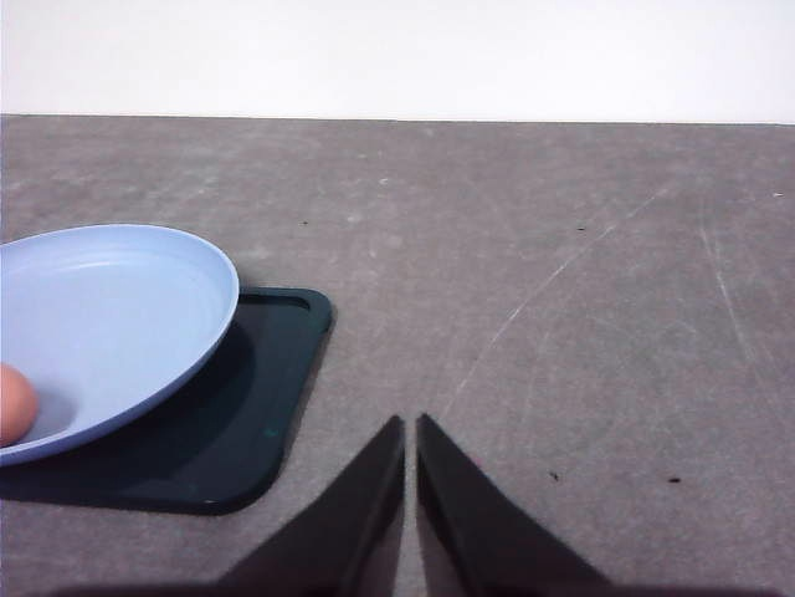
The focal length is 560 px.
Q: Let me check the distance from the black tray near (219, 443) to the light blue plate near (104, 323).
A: about 0.127 metres
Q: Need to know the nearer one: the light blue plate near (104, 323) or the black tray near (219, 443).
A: the black tray
